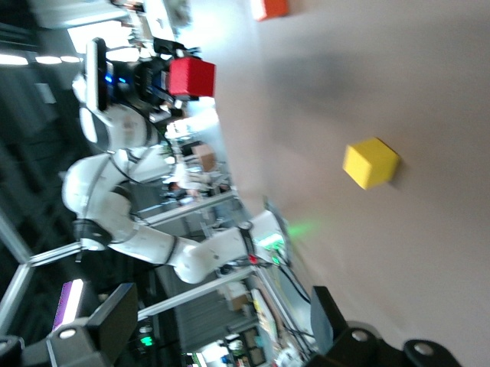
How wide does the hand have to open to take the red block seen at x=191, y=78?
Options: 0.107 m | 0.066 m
0.066 m
